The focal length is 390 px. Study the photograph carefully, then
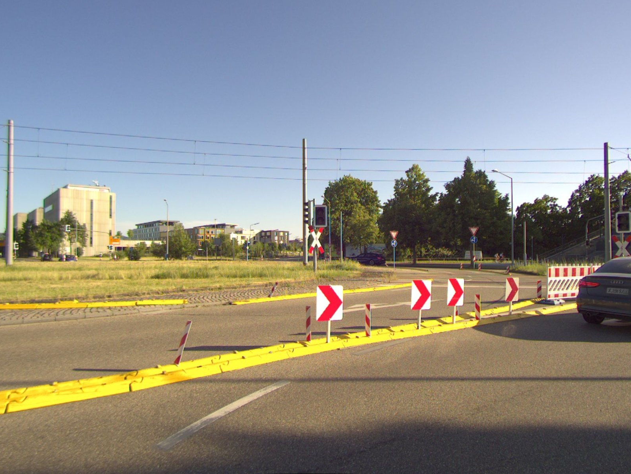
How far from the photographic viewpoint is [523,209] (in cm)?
7887

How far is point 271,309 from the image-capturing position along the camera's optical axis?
900 centimetres

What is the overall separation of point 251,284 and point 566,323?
8.81 metres

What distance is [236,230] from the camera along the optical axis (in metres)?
45.2

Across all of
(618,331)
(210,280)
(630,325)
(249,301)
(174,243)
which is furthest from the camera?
(174,243)

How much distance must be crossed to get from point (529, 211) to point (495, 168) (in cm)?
4318

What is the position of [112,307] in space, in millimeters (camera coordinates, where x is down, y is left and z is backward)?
(1510, 4495, -8580)

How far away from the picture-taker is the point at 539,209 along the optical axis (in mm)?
78489

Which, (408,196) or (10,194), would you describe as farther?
(408,196)

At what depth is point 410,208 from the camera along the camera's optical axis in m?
52.2

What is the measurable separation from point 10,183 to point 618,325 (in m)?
28.9

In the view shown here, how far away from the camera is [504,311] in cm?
911

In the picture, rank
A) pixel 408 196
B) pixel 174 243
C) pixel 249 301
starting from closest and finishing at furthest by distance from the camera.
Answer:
pixel 249 301 → pixel 408 196 → pixel 174 243

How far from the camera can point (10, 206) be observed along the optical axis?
22.8 metres

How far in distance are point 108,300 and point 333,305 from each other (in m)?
6.30

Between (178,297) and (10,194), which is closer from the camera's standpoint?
(178,297)

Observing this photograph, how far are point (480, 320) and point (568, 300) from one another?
62.5 inches

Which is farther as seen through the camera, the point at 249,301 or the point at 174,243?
the point at 174,243

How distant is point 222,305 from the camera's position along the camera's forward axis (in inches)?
374

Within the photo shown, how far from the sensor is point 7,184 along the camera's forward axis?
22.7 m

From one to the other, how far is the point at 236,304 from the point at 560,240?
85.8m

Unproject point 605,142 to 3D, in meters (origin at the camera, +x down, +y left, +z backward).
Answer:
(-6.09, -19.46, -26.21)

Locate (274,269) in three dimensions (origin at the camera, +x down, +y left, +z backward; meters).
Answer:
(1.41, 1.83, -17.43)
